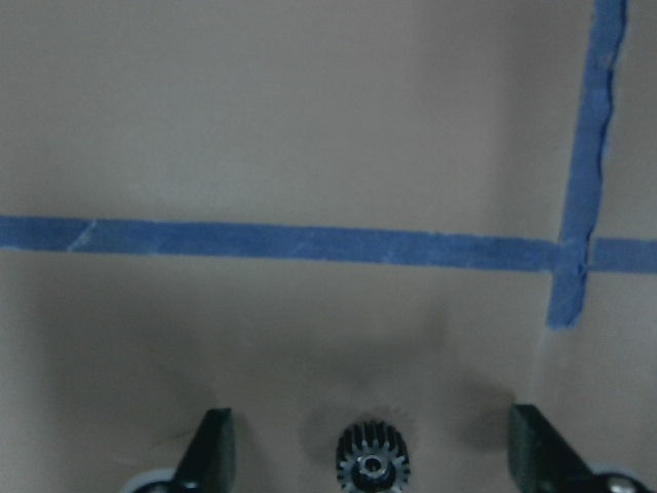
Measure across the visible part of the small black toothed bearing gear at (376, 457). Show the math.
Real size ≈ 2.2 cm
Edge pixels: (337, 457), (408, 457)
Size in pixels = 408 − 337 = 71 px
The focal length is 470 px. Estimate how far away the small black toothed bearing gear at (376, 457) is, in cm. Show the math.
Distance = focal length × real size / size in pixels = 470 × 2.2 / 71 = 14.6 cm
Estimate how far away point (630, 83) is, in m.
0.125
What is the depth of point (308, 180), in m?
0.131
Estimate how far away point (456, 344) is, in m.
0.141
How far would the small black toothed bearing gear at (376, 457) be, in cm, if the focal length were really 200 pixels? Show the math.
Distance = focal length × real size / size in pixels = 200 × 2.2 / 71 = 6.2 cm
